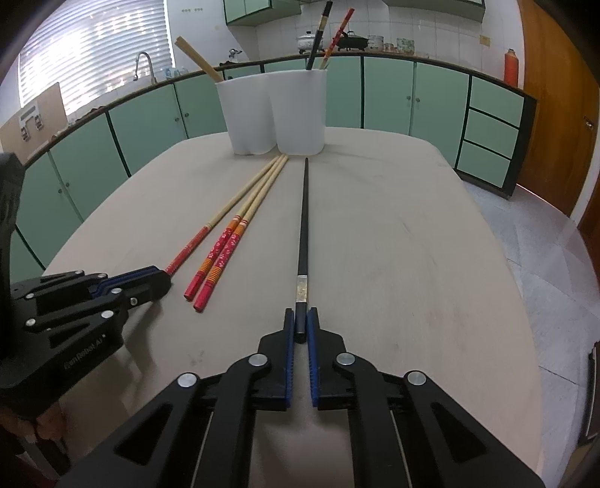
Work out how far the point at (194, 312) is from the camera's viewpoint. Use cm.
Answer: I'd estimate 13.7 centimeters.
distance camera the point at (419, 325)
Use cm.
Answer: The point at (419, 325) sits about 11.8 centimeters away.
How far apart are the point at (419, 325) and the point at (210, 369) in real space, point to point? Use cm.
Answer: They're about 12.2 centimeters apart.
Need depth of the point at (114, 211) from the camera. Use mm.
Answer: Looks like 263 millimeters.
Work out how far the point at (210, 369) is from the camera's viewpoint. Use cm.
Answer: About 11.0 centimeters.
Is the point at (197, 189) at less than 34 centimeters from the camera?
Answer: yes
